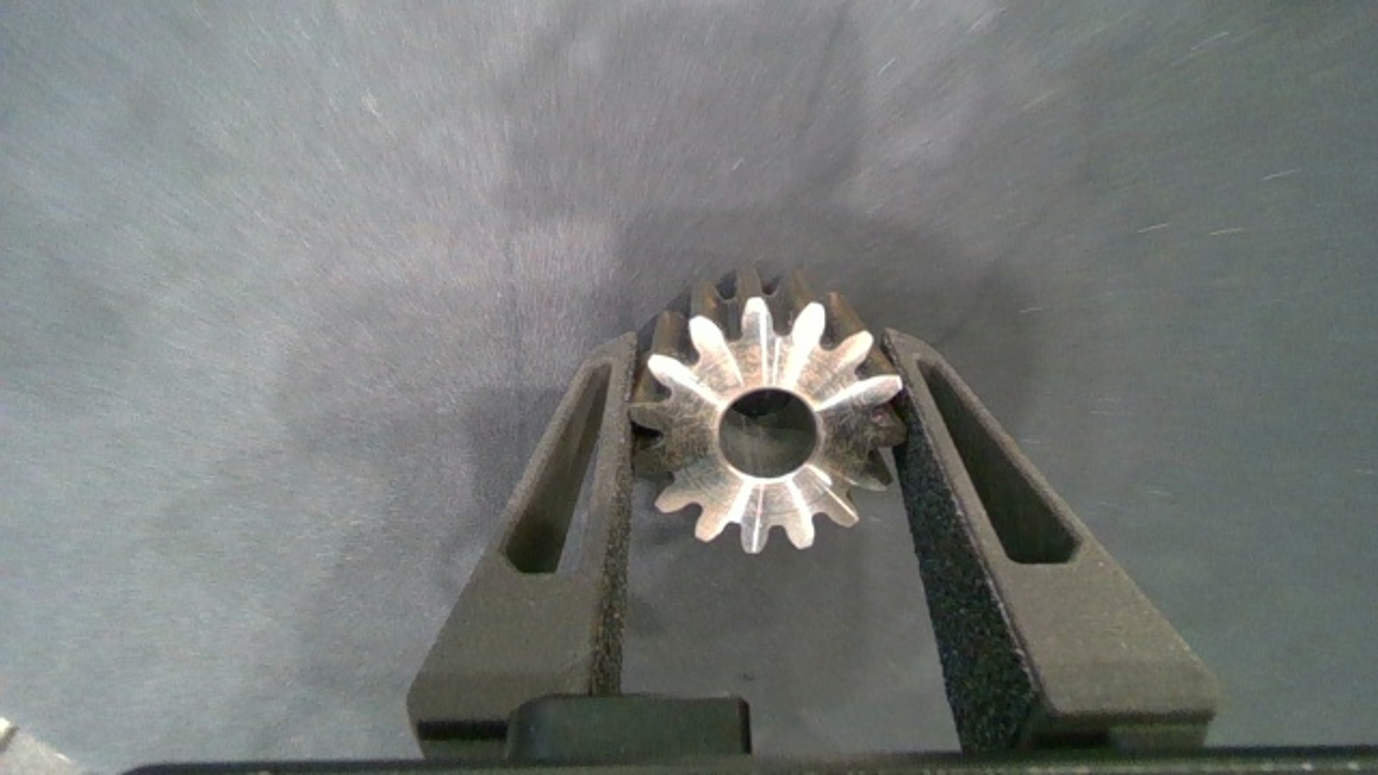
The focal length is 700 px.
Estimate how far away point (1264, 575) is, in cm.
14.3
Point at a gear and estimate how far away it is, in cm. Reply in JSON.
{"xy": [767, 418], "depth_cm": 11.1}
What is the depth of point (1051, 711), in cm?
6.1
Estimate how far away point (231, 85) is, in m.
0.11
